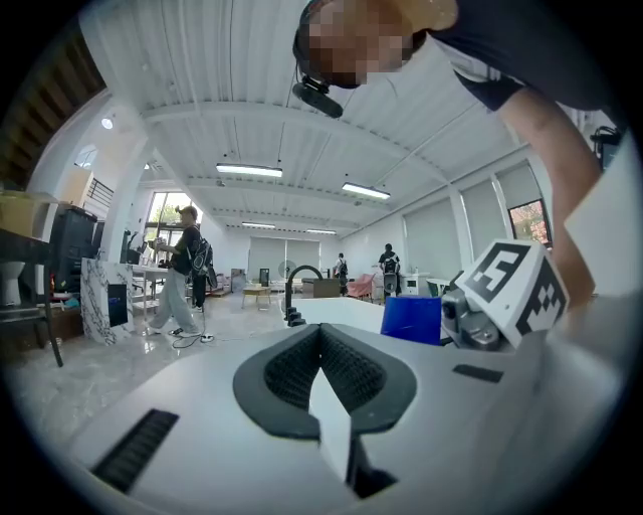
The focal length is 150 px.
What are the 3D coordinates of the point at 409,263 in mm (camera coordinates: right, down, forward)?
(2448, 294, 3831)

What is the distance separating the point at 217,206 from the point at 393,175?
16.270 ft

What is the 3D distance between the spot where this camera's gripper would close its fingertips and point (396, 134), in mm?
2756

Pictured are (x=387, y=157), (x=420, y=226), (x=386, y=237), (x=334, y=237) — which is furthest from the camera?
(x=334, y=237)

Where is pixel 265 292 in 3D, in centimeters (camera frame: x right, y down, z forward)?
(-137.3, 99.6, 359.8)

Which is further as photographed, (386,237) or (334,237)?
(334,237)

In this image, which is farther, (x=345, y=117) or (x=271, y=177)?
(x=271, y=177)

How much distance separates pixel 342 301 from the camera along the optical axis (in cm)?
148.4

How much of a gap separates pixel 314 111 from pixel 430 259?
382.1 cm

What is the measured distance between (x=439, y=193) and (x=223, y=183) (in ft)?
15.314

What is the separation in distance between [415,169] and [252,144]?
3048 millimetres

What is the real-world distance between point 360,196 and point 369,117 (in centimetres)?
228.3

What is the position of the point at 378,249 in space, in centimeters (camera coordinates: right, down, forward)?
(185.6, -8.0, 470.5)

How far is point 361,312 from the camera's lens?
1260mm

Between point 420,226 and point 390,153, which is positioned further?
point 420,226

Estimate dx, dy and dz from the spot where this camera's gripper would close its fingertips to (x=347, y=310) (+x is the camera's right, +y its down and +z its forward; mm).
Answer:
(244, 501, 1272)

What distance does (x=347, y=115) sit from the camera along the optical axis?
1.588 metres

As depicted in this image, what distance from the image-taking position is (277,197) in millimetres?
3809

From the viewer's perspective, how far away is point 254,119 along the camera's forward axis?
5.189 feet

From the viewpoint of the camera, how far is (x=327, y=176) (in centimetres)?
301.0

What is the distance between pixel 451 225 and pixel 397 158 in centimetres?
194.4

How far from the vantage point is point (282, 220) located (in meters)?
4.847

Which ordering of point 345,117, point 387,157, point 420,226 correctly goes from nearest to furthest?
point 345,117
point 387,157
point 420,226

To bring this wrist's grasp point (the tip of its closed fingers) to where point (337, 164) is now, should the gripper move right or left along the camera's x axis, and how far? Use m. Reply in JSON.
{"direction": "right", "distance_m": 0.301}

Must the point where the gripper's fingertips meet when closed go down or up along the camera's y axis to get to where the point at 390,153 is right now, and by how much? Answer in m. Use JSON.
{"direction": "up", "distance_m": 1.618}

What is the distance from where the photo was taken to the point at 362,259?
17.187 ft

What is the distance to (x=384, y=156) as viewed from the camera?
2313mm
